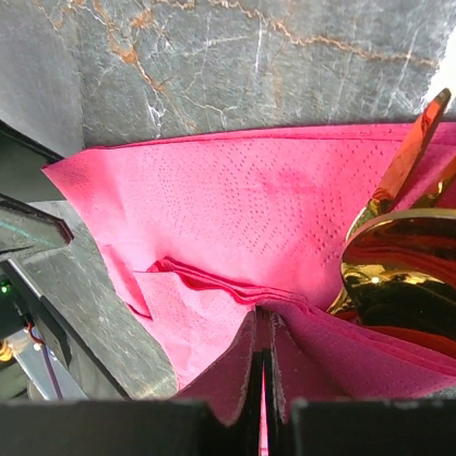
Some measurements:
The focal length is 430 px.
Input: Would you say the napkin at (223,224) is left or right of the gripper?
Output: left
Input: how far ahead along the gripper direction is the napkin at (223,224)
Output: 2 centimetres
